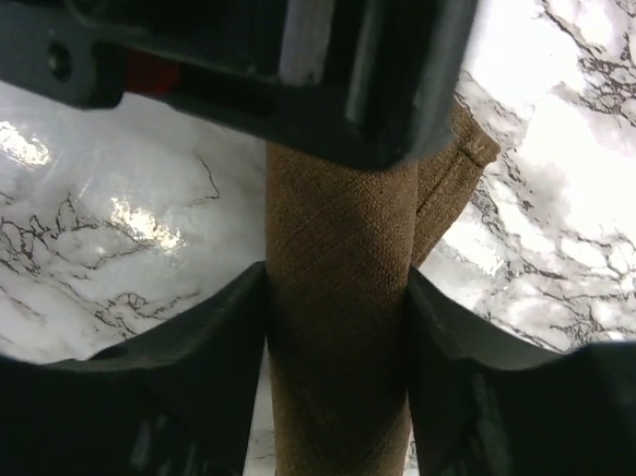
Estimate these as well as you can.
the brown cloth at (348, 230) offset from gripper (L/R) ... right by 6 mm
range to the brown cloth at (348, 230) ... 112 mm
